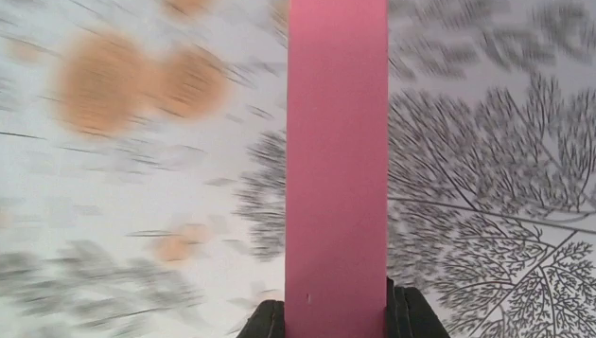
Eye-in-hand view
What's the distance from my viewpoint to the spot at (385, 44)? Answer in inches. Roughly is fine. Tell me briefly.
The camera sees the spot at (385, 44) at a depth of 3 in.
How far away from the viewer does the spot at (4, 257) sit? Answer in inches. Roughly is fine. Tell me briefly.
In camera coordinates, the spot at (4, 257) has a depth of 7 in.
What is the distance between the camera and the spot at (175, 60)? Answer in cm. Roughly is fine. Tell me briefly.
The spot at (175, 60) lies at roughly 17 cm from the camera.
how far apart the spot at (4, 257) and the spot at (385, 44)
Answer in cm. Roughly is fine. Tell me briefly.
The real-world distance between the spot at (4, 257) and the spot at (385, 44) is approximately 19 cm.
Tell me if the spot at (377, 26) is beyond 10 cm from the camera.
no
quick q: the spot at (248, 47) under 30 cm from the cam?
yes
